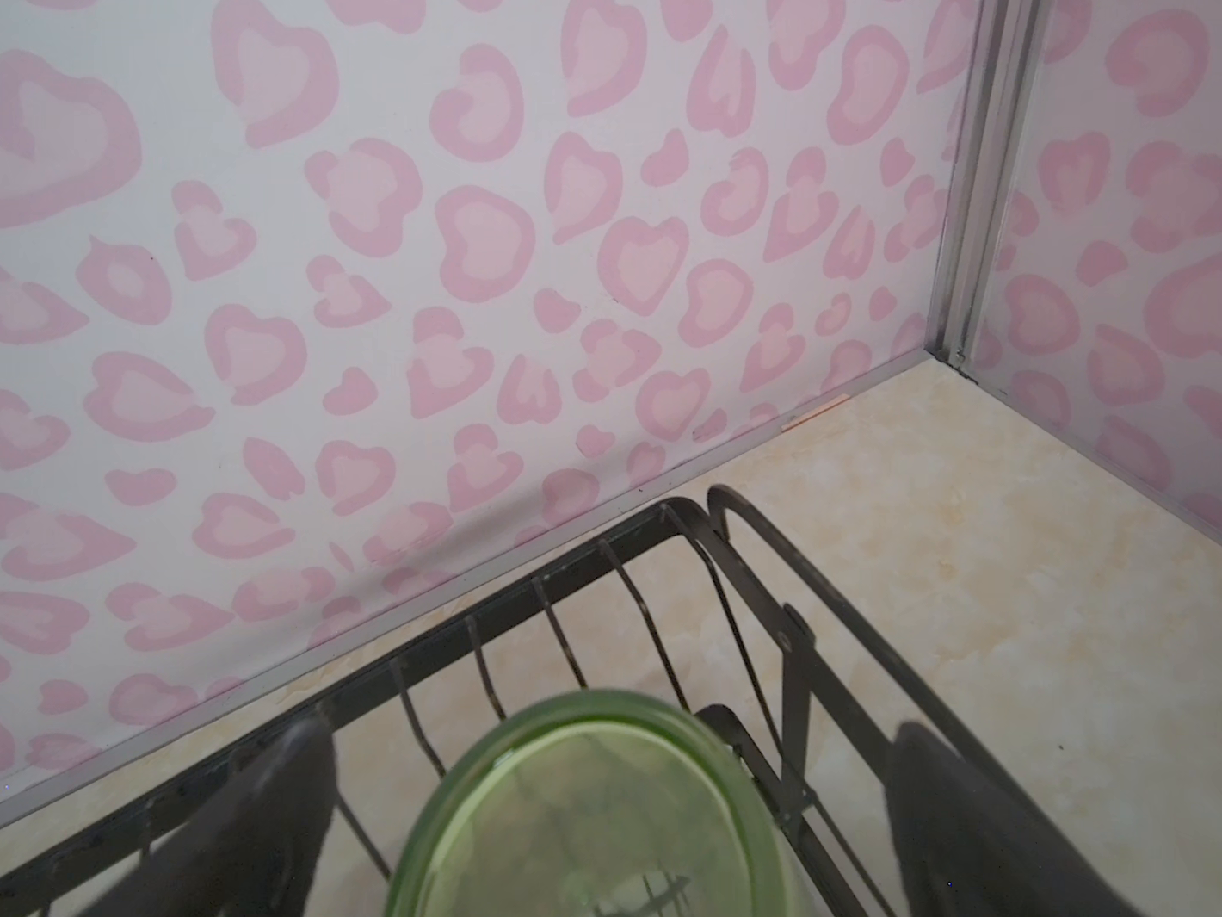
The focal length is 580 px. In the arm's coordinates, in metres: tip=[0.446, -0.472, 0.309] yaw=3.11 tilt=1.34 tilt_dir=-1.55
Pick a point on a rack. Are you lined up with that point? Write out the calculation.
Rack: pixel (128, 832)
Going straight down, the gripper lands: below the image
Error right in the image ≈ -0.143 m
Error up in the image ≈ 0.017 m
Image right, in the arm's axes = (cos(yaw), sin(yaw)) = (cos(3.11), sin(3.11)) = (-1.000, 0.032)
Image up, in the arm's axes = (-sin(yaw), cos(yaw)) = (-0.032, -1.000)
Move = error right · image right + error up · image up = -0.143 · (-1.000, 0.032) + 0.017 · (-0.032, -1.000) = (0.142, -0.022) m
Target = tip + move = (0.446, -0.472) + (0.142, -0.022) = (0.588, -0.494) m
Length of the move = √(0.142² + (-0.022)²) = 0.144 m
Lined up (within 0.02 m)? 0.144 ≥ 0.02, so no
